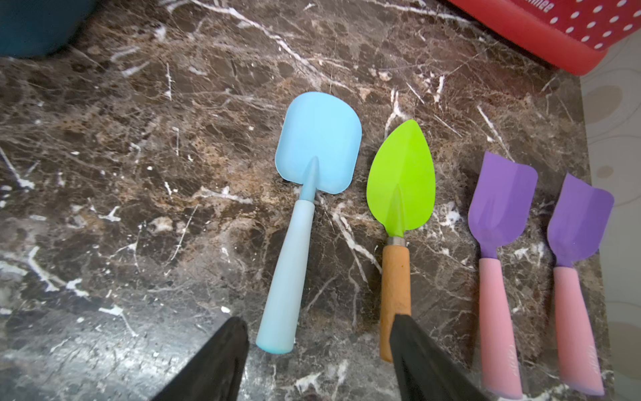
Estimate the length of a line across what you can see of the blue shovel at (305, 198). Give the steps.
True size ≈ 19.9 cm
Edges: (270, 352), (330, 95)
Size in pixels = √((330 - 270)² + (352 - 95)²) = 264 px
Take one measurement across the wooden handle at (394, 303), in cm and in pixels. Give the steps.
True size ≈ 2.2 cm
Edges: (381, 303), (410, 304)
Size in pixels = √((410 - 381)² + (304 - 303)²) = 29 px
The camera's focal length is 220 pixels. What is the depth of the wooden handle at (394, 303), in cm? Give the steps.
Depth = focal length × true size / size in pixels = 220 × 2.2 / 29 = 16.7 cm
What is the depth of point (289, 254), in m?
0.170
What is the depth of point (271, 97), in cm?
21.6
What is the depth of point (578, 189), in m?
0.247
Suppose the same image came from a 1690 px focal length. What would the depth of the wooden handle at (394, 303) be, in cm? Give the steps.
Depth = focal length × true size / size in pixels = 1690 × 2.2 / 29 = 128.2 cm
